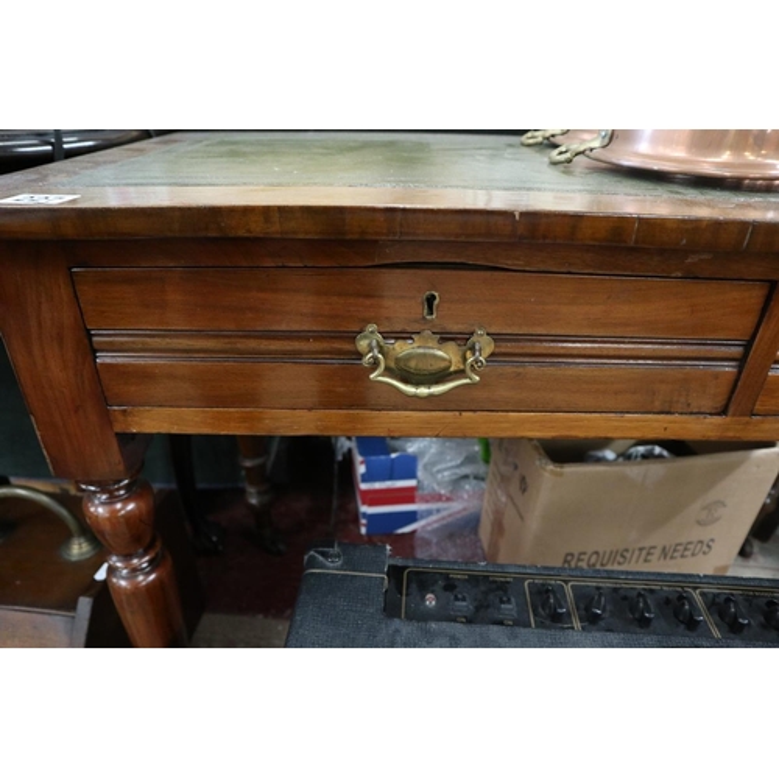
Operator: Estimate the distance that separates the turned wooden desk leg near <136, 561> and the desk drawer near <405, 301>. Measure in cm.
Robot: 33.6
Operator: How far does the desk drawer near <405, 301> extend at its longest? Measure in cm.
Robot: 49.1
